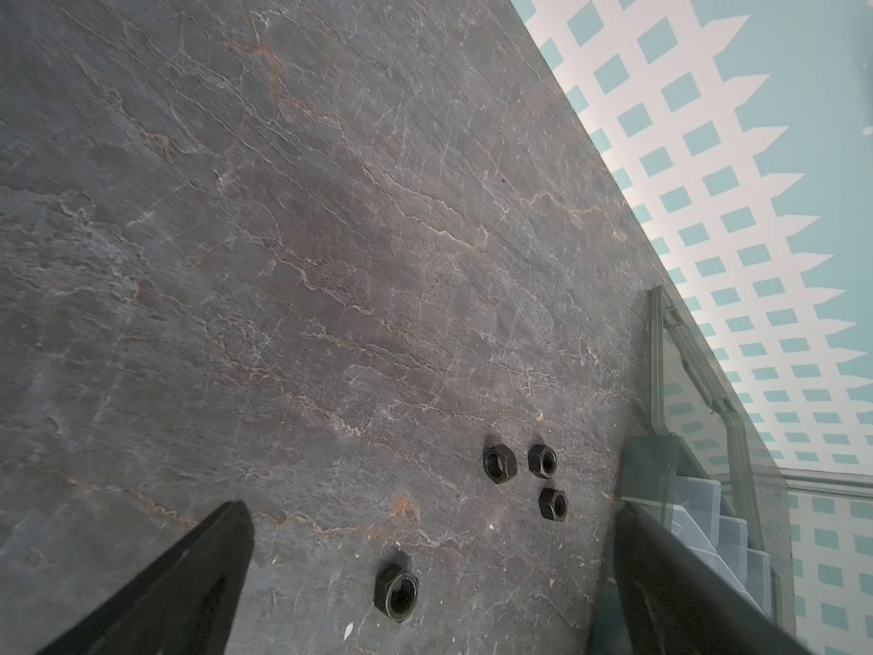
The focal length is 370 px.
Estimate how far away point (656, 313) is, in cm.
44.5
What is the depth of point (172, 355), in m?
0.160
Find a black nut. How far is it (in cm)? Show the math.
Position in the image: (396, 583)
Endpoints: (376, 580), (415, 605)
Apparent span = √((415 - 376)² + (605 - 580)²) = 46 px
True span ≈ 2.5 cm
Distance from the camera = focal length × true span / apparent span = 370 × 2.5 / 46 = 20.1 cm
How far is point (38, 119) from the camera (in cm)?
14.7
